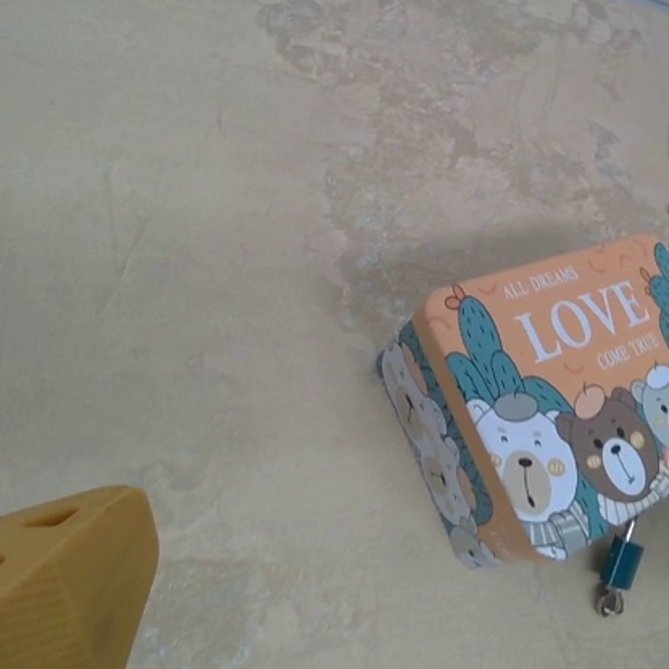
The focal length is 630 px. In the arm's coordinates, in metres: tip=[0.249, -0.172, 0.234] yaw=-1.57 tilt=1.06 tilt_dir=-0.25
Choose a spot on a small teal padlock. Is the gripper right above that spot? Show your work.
Small teal padlock: pixel (618, 573)
Going straight down, the gripper lands at: (215, 606)
Offset right in the image ≈ 0.198 m
Offset up in the image ≈ 0.021 m
Image right, in the arm's axes = (cos(yaw), sin(yaw)) = (cos(-1.57), sin(-1.57)) = (0.001, -1.000)
Image up, in the arm's axes = (-sin(yaw), cos(yaw)) = (1.000, 0.001)
Move = offset right × image right + offset up × image up = 0.198 × (0.001, -1.000) + 0.021 × (1.000, 0.001) = (0.021, -0.198) m
New position = tip + move = (0.249, -0.172) + (0.021, -0.198) = (0.270, -0.370) m
Length of the move = √(0.021² + (-0.198)²) = 0.199 m
Lined up (within 0.02 m)? 0.199 ≥ 0.02, so no
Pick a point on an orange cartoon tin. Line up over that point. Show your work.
Orange cartoon tin: pixel (568, 387)
Going straight down, the gripper lands at: (215, 606)
Offset right in the image ≈ 0.136 m
Offset up in the image ≈ 0.093 m
Image right, in the arm's axes = (cos(yaw), sin(yaw)) = (cos(-1.57), sin(-1.57)) = (0.001, -1.000)
Image up, in the arm's axes = (-sin(yaw), cos(yaw)) = (1.000, 0.001)
Move = offset right × image right + offset up × image up = 0.136 × (0.001, -1.000) + 0.093 × (1.000, 0.001) = (0.093, -0.136) m
New position = tip + move = (0.249, -0.172) + (0.093, -0.136) = (0.342, -0.308) m
Length of the move = √(0.093² + (-0.136)²) = 0.165 m
Already lined up (within 0.02 m)? 0.165 ≥ 0.02, so no
